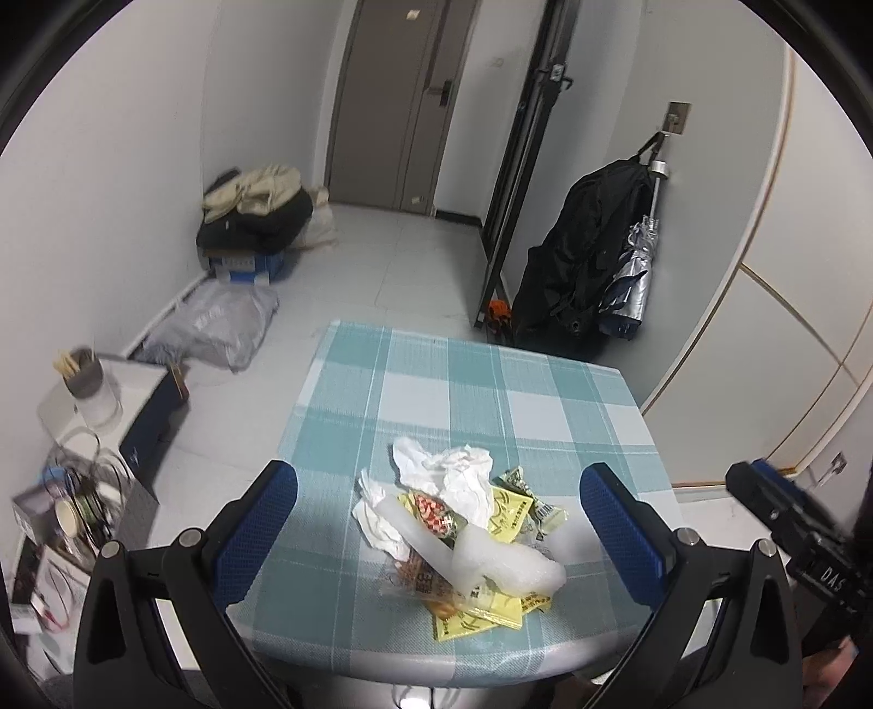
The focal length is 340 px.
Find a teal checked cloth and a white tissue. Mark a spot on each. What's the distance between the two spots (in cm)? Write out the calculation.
Teal checked cloth: at (552, 417), depth ≈ 37.2 cm
White tissue: at (453, 476), depth ≈ 25.1 cm
Offset across the image ≈ 12.6 cm
Depth offset = 37.2 - 25.1 = 12.1 cm
Total distance = √(offset across the image² + depth offset²) = √(12.6² + 12.1²) = 17.5 cm
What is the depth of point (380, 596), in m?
0.200
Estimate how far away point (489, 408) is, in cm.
36.3
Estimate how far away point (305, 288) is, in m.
1.238
